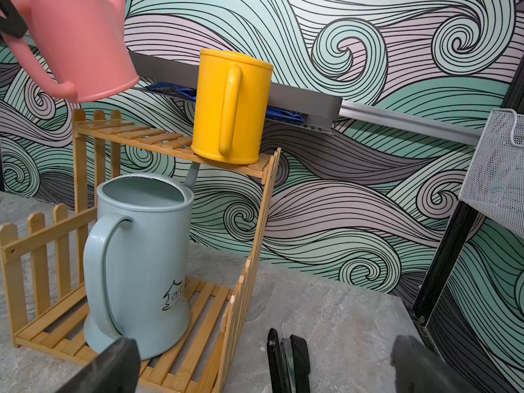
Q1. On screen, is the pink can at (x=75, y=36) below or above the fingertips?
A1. above

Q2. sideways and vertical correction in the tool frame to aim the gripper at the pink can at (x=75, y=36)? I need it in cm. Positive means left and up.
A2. 20.3, 10.7

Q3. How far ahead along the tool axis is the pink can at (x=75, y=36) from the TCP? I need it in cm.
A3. 26.5

